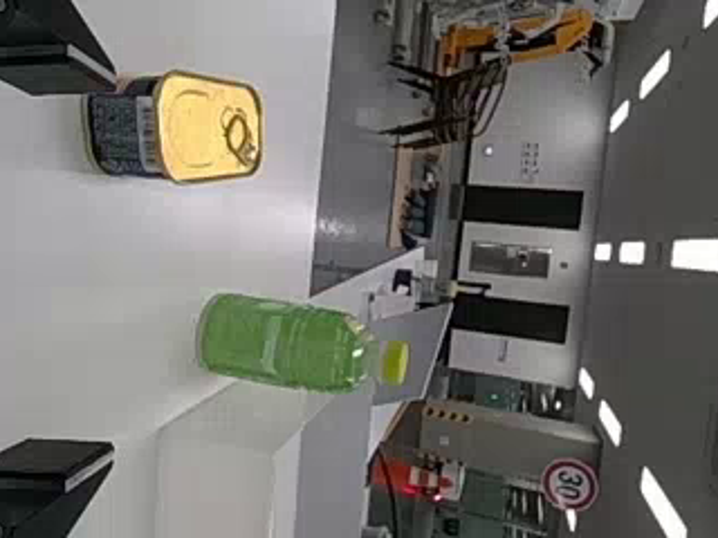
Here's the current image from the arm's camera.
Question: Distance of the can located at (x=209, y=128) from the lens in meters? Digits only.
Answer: 0.27

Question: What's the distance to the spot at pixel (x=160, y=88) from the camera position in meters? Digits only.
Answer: 0.23

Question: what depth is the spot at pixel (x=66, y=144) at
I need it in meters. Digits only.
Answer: 0.23

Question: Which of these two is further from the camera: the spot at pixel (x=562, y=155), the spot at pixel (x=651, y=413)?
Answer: spot at pixel (x=562, y=155)

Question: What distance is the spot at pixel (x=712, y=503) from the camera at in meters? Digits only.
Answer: 3.51

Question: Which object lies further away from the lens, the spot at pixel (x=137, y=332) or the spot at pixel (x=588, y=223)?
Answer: spot at pixel (x=588, y=223)

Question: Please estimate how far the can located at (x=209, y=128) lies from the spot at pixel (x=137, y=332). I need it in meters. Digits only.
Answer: 0.13

